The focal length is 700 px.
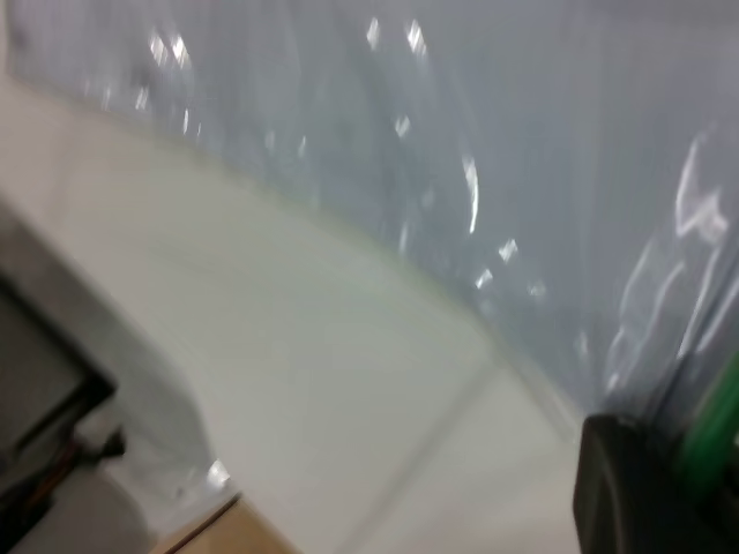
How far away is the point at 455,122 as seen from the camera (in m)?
0.19

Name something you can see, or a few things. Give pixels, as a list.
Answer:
- green zipper (715, 432)

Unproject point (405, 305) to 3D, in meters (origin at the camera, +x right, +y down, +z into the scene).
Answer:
(0.014, 0.007, 0.222)

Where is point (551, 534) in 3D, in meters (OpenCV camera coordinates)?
(0.066, 0.089, 0.249)

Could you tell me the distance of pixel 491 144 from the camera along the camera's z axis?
19.1 centimetres

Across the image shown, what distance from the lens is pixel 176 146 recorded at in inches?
8.63

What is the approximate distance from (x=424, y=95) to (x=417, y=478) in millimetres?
137

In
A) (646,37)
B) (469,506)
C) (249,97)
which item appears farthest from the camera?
(469,506)

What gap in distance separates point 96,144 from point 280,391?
104mm

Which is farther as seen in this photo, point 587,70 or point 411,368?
point 411,368

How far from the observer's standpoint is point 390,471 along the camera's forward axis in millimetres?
256

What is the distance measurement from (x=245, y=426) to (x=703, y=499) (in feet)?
0.63

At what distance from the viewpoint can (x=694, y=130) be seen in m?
0.17

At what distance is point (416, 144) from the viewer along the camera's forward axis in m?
0.20

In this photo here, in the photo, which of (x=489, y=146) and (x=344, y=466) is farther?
(x=344, y=466)

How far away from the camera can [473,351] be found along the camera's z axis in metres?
0.22

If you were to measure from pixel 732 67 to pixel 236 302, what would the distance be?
0.16 meters

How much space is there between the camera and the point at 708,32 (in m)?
0.17
